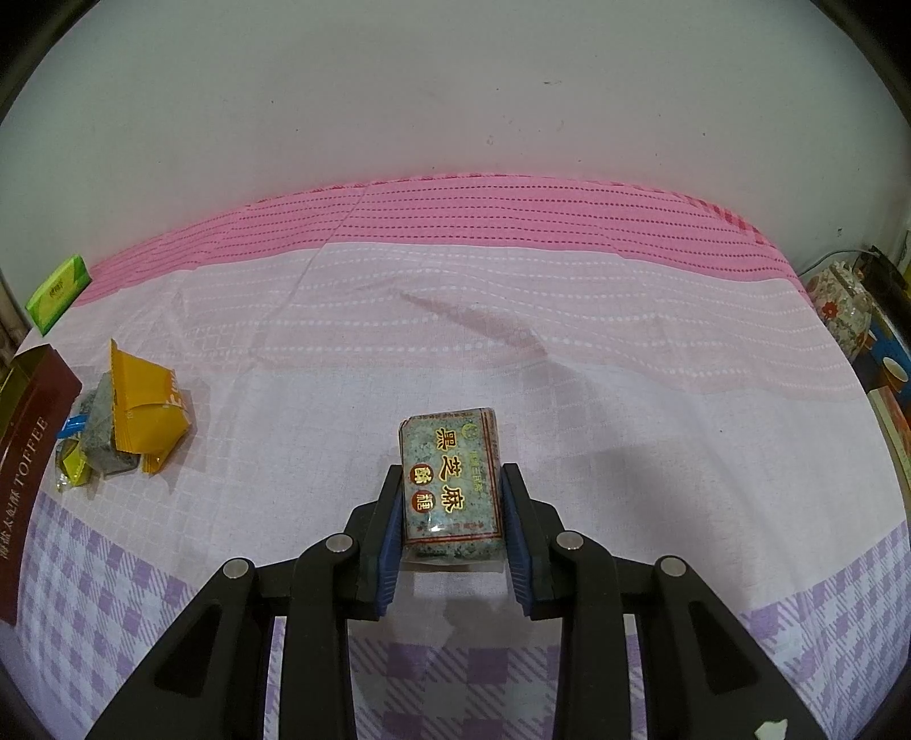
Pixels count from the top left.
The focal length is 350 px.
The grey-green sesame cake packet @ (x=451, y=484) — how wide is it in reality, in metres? It's about 0.028 m across.
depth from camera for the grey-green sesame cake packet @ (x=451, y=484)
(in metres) Somewhere near 0.103 m.
